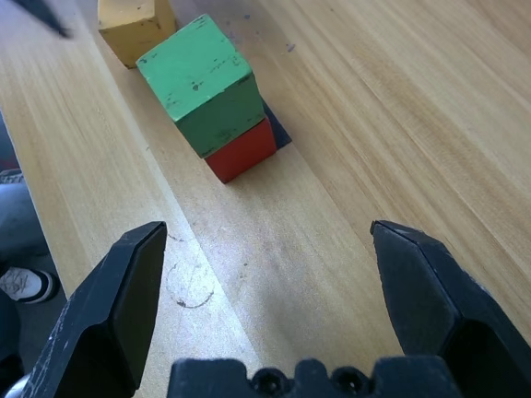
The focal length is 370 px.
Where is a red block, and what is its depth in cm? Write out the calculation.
Location: (255, 145)
Opposite edges: (214, 173), (272, 133)
Span in pixels = √((272 − 214)² + (173 − 133)²) = 70 px
True span ≈ 3.9 cm
Distance = focal length × true span / span in pixels = 370 × 3.9 / 70 = 20.6 cm
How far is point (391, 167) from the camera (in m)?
0.21
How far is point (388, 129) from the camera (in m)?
0.21
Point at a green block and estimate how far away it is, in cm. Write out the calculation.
Location: (200, 77)
Opposite edges: (172, 36), (240, 135)
Span in pixels = √((240 − 172)² + (135 − 36)²) = 120 px
True span ≈ 5.4 cm
Distance = focal length × true span / span in pixels = 370 × 5.4 / 120 = 16.7 cm
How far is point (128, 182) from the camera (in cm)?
23.8
